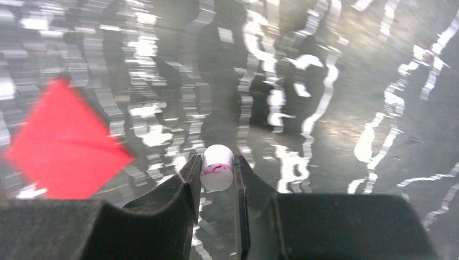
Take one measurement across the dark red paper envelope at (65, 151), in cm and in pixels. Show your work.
Physical span ≈ 11.2 cm
Endpoints: (31, 113), (98, 188)
Apparent span = √((98 − 31)² + (188 − 113)²) = 101 px
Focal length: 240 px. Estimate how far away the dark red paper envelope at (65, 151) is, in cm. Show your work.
Depth = focal length × physical span ÷ apparent span = 240 × 11.2 ÷ 101 = 26.6 cm
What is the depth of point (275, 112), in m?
0.185
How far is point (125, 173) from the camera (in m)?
0.254
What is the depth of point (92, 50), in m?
0.209
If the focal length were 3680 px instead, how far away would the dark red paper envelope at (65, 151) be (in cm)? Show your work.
Depth = focal length × physical span ÷ apparent span = 3680 × 11.2 ÷ 101 = 408.1 cm
